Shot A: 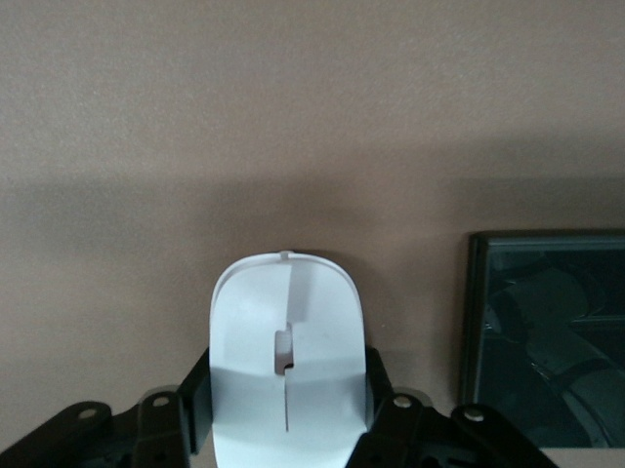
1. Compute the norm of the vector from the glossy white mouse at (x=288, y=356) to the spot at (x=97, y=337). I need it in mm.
84 mm.
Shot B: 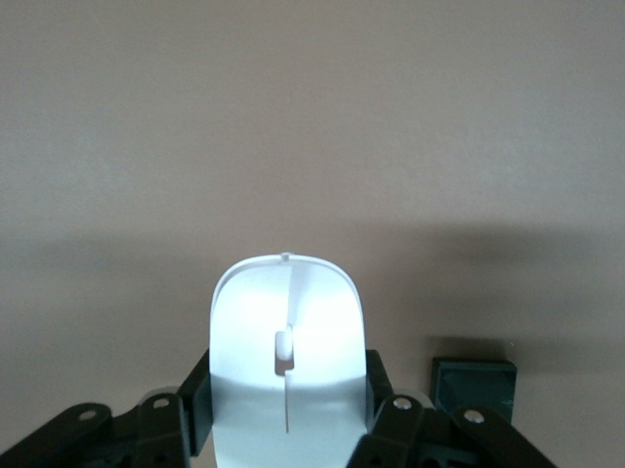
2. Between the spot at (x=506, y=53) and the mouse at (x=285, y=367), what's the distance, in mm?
330 mm.
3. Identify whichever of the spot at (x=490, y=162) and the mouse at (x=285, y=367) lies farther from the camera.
The spot at (x=490, y=162).
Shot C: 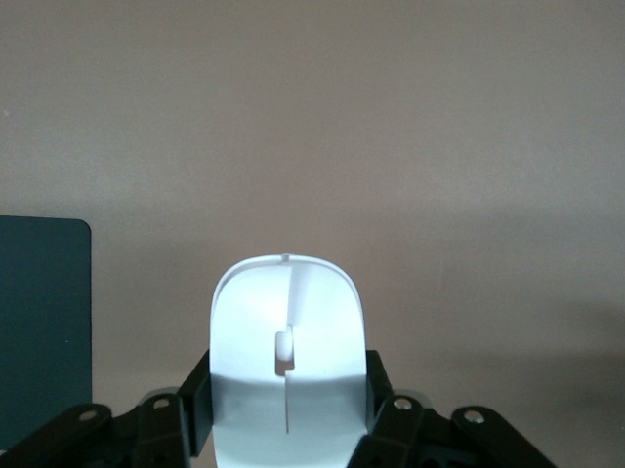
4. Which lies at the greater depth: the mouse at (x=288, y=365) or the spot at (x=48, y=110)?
The spot at (x=48, y=110).
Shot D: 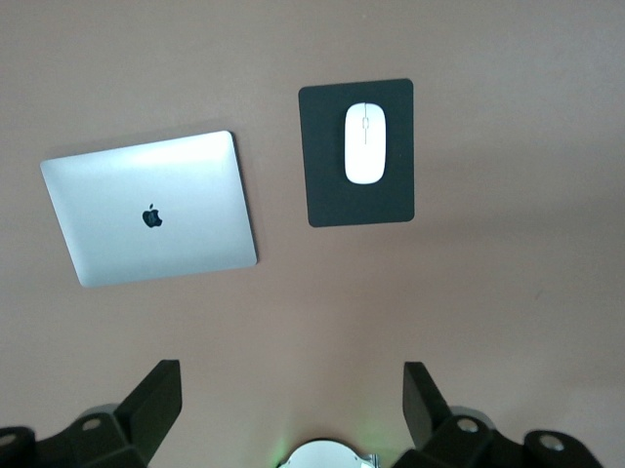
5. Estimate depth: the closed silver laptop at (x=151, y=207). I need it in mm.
591 mm.
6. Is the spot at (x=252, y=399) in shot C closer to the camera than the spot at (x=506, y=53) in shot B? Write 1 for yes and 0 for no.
1
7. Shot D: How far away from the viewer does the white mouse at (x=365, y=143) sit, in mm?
536 mm.
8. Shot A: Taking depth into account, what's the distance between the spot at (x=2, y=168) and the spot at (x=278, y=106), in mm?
105 mm.
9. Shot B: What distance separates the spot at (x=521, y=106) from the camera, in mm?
327 mm.
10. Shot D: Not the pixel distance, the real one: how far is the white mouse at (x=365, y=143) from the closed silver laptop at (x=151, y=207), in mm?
343 mm.
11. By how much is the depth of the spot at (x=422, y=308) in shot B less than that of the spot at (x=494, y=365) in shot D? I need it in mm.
317 mm.
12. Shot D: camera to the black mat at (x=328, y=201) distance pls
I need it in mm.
588 mm.
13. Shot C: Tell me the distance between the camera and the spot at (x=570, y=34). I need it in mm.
319 mm.
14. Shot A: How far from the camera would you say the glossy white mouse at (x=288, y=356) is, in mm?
130 mm.
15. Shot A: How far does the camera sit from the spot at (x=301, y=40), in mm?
126 mm.
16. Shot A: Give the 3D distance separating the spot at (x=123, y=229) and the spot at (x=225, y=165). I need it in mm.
47 mm.
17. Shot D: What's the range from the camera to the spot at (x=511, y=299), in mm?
623 mm.
